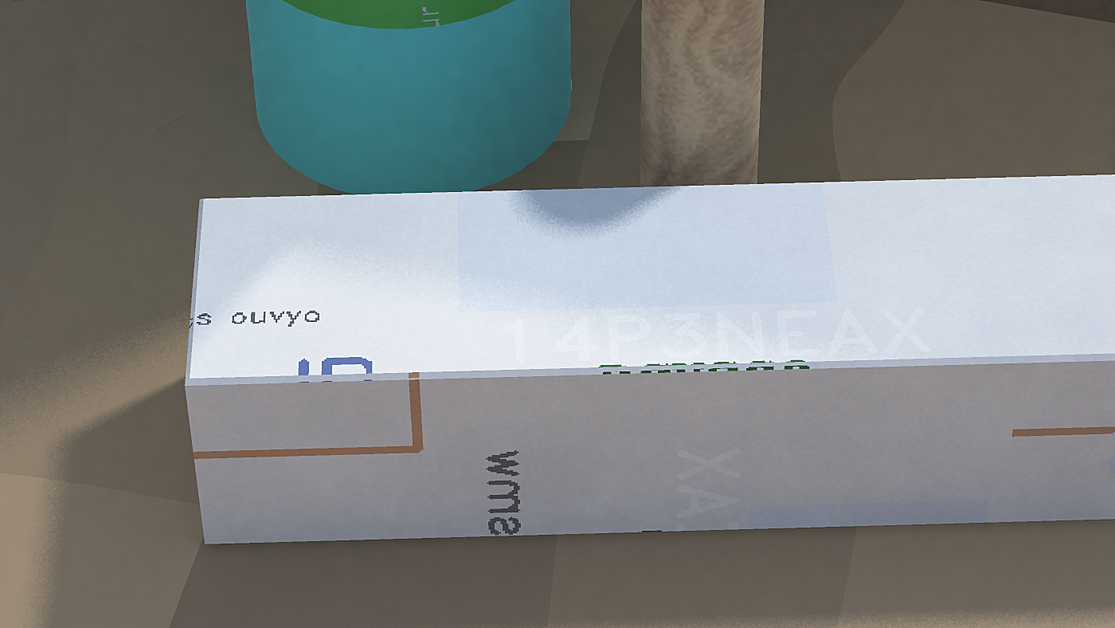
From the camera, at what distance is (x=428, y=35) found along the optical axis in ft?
1.87

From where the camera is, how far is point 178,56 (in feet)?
2.06

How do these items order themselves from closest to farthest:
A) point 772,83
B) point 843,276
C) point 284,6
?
point 843,276 < point 284,6 < point 772,83

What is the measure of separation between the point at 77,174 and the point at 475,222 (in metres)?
0.10

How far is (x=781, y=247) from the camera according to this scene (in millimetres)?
529

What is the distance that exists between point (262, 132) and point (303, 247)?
8.5 cm

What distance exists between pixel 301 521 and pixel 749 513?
0.07 meters

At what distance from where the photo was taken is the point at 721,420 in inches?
20.36

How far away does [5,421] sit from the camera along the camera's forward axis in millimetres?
556

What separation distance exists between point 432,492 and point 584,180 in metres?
0.09

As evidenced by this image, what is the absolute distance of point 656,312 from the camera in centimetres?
51.8

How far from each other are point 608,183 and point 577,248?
71 millimetres

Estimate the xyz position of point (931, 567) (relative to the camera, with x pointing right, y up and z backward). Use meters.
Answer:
(0.061, -0.041, -0.529)

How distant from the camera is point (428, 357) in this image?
511 millimetres

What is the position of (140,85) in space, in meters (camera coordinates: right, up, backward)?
(-0.080, 0.044, -0.621)

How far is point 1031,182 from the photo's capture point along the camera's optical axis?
54.0cm

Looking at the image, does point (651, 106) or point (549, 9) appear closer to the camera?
point (651, 106)

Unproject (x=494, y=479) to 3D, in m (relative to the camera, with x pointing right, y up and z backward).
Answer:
(-0.010, -0.027, -0.525)

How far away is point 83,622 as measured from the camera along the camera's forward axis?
20.58 inches

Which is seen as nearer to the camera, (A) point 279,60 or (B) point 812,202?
(B) point 812,202

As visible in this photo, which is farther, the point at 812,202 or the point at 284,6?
the point at 284,6

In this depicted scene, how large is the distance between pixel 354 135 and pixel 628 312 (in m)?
0.09

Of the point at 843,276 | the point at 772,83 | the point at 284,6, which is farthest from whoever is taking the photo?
the point at 772,83
